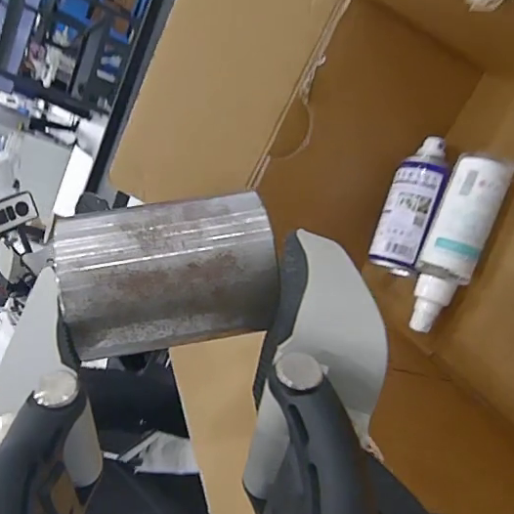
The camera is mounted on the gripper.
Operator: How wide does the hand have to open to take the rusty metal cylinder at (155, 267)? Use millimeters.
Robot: 35 mm
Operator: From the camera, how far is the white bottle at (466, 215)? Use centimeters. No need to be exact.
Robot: 34 cm
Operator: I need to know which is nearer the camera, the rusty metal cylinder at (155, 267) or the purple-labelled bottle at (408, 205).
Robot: the rusty metal cylinder
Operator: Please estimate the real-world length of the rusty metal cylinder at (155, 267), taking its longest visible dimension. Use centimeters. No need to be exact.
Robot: 5 cm
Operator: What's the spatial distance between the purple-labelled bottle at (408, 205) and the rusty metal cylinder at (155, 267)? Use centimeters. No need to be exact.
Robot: 34 cm
